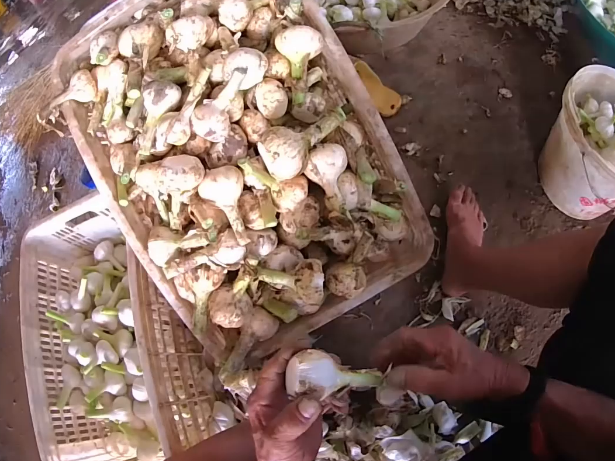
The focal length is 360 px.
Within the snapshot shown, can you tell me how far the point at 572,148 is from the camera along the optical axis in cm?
51.8

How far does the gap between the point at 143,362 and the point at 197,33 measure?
0.445 metres

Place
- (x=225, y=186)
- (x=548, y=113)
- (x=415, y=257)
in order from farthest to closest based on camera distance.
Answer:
(x=548, y=113) > (x=415, y=257) > (x=225, y=186)

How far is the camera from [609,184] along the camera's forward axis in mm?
498

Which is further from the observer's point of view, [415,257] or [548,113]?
[548,113]

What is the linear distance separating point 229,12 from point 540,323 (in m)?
0.786

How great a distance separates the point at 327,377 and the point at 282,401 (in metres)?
0.056

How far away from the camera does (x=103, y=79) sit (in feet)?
1.293

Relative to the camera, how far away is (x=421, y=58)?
34.30 inches

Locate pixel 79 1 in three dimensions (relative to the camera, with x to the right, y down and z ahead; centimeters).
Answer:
(-163.7, -157.8, 175.5)

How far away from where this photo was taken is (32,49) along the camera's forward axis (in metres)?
1.690

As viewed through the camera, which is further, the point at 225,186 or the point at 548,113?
the point at 548,113

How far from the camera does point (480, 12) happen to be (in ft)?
2.896

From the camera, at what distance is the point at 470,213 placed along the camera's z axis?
0.683 meters

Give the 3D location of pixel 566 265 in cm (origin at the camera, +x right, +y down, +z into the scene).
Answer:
(31.3, 4.6, 35.1)

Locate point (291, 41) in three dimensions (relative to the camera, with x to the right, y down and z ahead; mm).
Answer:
(-21, -222, 380)

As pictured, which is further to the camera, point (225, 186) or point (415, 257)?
point (415, 257)

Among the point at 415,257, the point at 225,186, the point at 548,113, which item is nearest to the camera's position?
the point at 225,186

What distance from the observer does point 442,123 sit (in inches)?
31.76

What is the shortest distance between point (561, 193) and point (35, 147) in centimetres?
182.6

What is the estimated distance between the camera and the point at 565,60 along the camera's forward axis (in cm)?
79.2

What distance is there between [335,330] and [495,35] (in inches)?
37.26

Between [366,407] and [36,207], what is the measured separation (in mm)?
1310
